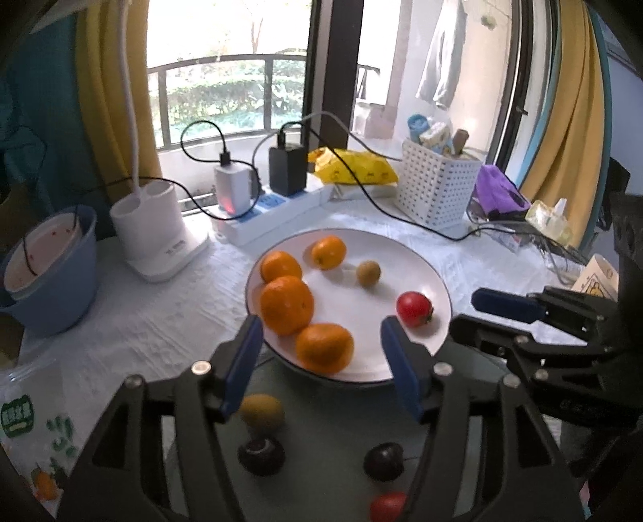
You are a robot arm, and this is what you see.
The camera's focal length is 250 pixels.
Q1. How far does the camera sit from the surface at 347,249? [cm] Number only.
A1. 26.7

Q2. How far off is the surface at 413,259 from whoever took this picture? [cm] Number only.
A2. 24.5

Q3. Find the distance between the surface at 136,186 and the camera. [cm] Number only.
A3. 21.6

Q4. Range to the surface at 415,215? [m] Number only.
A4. 0.346

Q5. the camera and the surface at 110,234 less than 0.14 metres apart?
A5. no

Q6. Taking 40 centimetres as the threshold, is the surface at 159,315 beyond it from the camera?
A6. no

